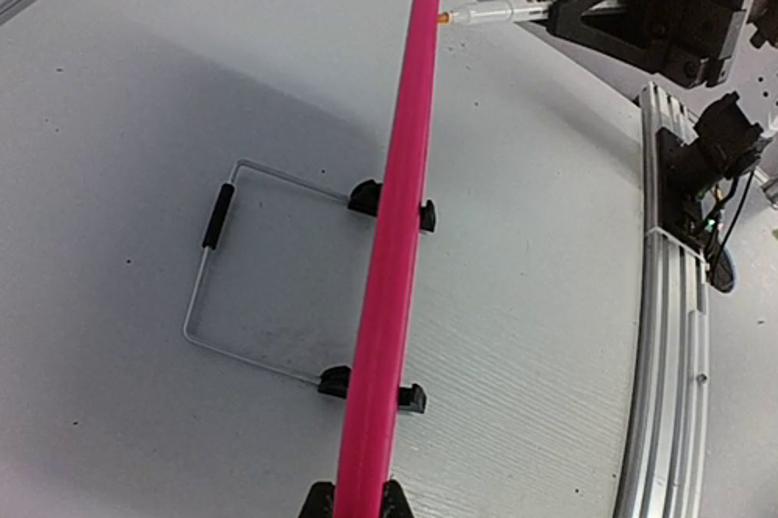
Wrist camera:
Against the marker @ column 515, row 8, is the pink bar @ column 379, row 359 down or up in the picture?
down
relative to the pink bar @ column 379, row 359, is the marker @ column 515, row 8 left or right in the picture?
right
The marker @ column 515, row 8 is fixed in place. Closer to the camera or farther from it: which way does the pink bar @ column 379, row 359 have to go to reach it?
farther
